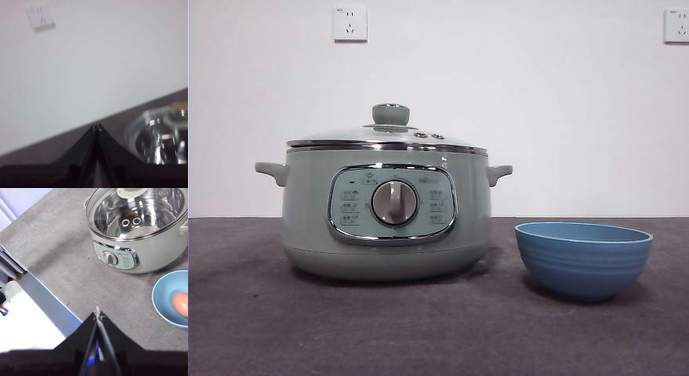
- what is distance of the brown egg at pixel (185, 304) to the camera
[cm]
- 35.0cm
- Give the depth of the spot at pixel (150, 296) relative to the camera. [cm]
- 41.4cm
- Depth reading at the spot at pixel (124, 331)? [cm]
- 39.1cm
- How far does the camera sit from the spot at pixel (109, 333)? [cm]
- 9.4cm
- Checking: how far is the spot at pixel (6, 333) from my camera right now? [cm]
- 50.4cm
- Which one's further back, the spot at pixel (100, 356) or the spot at pixel (130, 283)?
- the spot at pixel (130, 283)
